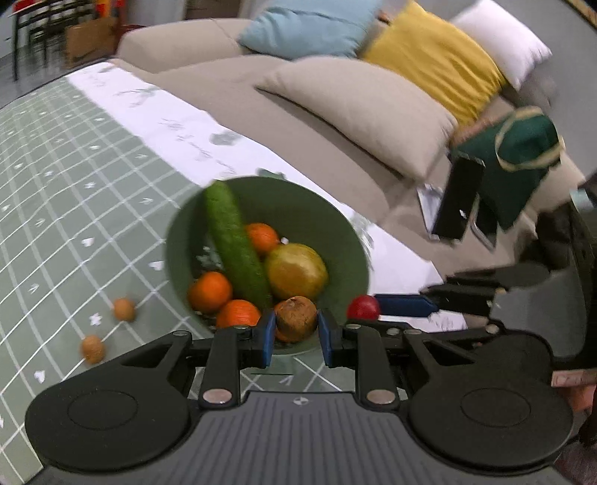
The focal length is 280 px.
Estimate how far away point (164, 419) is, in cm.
4.7
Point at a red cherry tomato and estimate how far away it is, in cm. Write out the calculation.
Pixel: (363, 307)
Endpoints: (348, 306), (379, 307)
Apparent size = sqrt((379 - 348)^2 + (307 - 306)^2) = 31 px
Actual size ≈ 2.3 cm
Depth = focal length * actual size / apparent size = 280 * 2.3 / 31 = 20.8 cm
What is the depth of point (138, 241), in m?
0.297
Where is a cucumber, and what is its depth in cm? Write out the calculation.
Pixel: (243, 268)
Endpoints: (210, 184), (259, 308)
Apparent size = sqrt((259 - 210)^2 + (308 - 184)^2) = 133 px
Actual size ≈ 13.1 cm
Depth = focal length * actual size / apparent size = 280 * 13.1 / 133 = 27.6 cm
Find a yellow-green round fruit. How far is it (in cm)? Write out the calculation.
Pixel: (295, 270)
Endpoints: (265, 270), (327, 272)
Apparent size = sqrt((327 - 265)^2 + (272 - 270)^2) = 62 px
Actual size ≈ 6.3 cm
Depth = focal length * actual size / apparent size = 280 * 6.3 / 62 = 28.5 cm
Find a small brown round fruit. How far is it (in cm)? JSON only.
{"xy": [92, 346], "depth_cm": 19.7}
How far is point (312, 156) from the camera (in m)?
0.495
